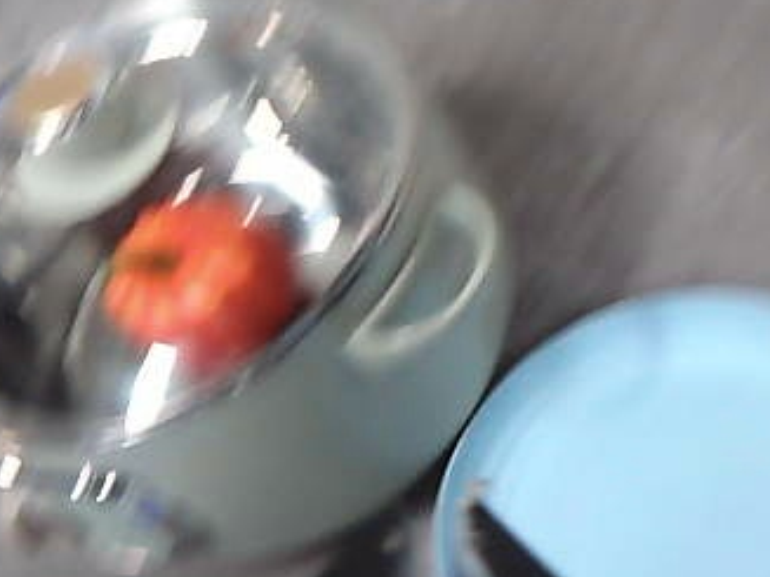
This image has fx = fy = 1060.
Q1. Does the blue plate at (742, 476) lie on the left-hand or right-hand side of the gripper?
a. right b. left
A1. a

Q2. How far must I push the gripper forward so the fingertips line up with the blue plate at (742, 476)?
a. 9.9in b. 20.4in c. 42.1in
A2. a

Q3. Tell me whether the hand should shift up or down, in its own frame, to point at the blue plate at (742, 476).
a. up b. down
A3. b

